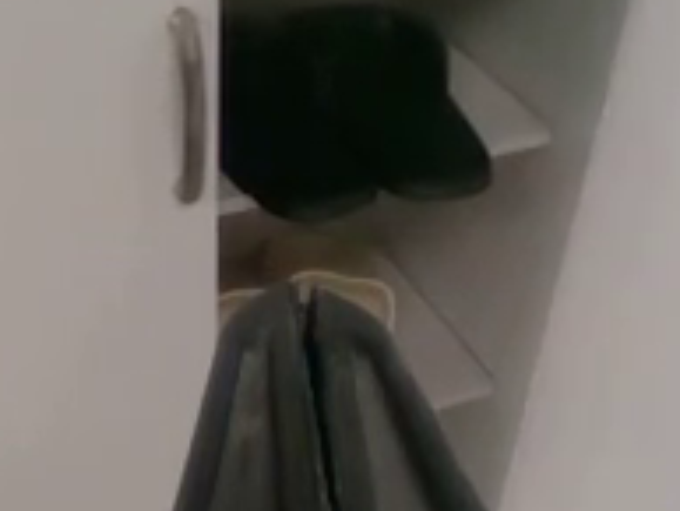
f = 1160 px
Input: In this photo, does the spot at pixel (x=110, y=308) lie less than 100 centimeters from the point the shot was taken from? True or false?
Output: True
